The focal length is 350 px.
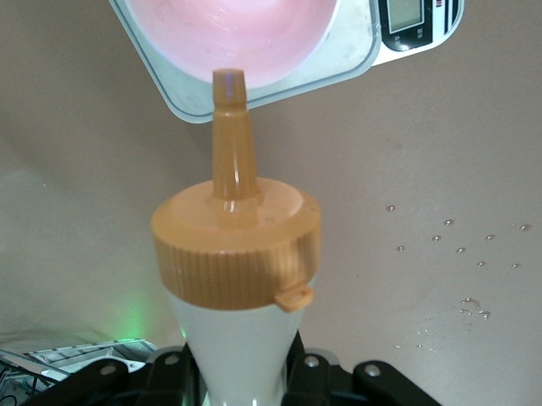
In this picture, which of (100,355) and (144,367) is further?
(100,355)

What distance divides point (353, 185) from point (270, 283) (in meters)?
0.262

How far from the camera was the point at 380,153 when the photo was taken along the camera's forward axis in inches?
12.26

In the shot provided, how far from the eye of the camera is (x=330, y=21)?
0.675 ft

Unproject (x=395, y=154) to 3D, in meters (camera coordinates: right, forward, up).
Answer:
(0.112, 0.311, 0.044)

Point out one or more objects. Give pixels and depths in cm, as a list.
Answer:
- bottle (240,341): 9.9 cm
- cup (234,28): 21.0 cm

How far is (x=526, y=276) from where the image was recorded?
16.93 inches

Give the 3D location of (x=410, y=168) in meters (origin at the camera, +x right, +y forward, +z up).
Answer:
(0.130, 0.322, 0.032)

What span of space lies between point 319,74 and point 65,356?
634mm

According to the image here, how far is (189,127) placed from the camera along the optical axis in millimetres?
295

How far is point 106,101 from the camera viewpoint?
0.916ft

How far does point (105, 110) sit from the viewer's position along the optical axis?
0.934 feet

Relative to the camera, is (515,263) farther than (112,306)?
No

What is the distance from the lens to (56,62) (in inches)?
10.17

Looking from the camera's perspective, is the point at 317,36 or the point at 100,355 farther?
the point at 100,355

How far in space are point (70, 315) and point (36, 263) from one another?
4.93 inches

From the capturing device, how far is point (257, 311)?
93mm

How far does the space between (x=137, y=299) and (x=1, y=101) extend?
0.289 m
